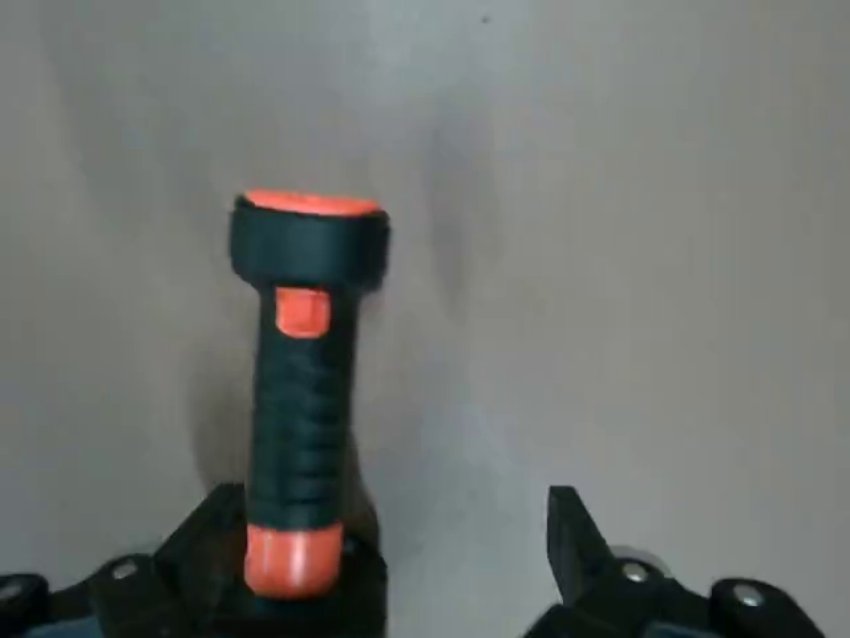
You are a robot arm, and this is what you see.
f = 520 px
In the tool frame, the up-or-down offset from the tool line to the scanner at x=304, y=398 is 2.9 cm up.
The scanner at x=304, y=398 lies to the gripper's left.
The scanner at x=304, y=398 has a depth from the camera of 15.7 cm.
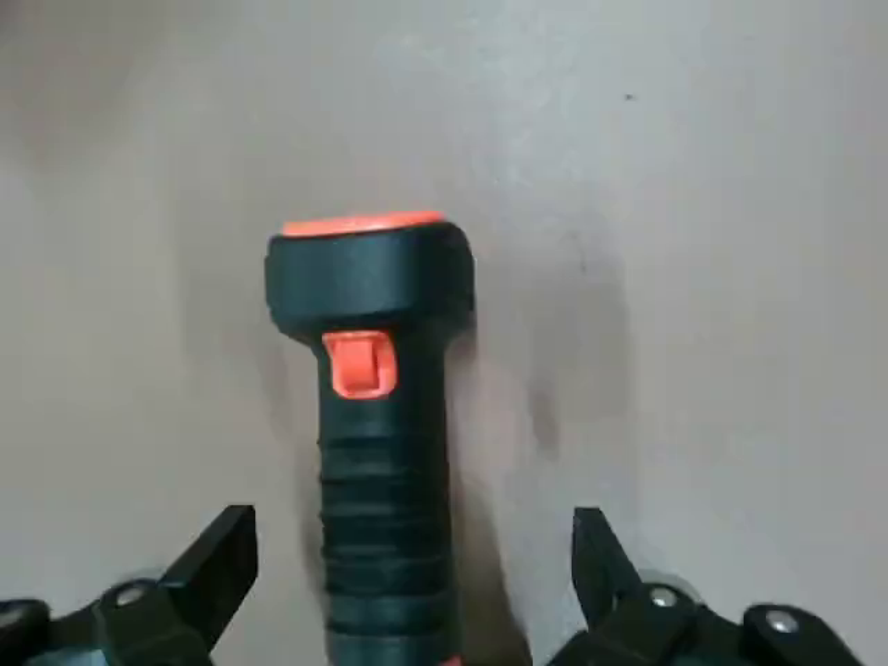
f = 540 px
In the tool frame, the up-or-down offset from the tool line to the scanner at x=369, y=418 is 3.6 cm up.
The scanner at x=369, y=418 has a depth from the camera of 12.8 cm.
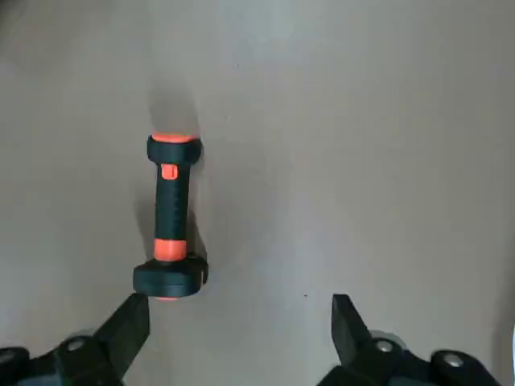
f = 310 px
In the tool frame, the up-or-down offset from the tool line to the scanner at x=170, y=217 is 1.1 cm up.
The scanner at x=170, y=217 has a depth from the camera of 30.9 cm.
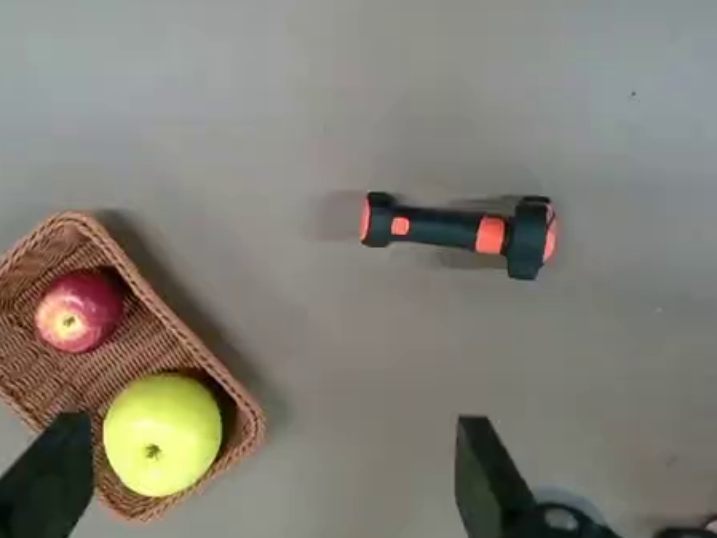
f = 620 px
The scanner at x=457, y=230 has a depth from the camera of 55.2 cm.
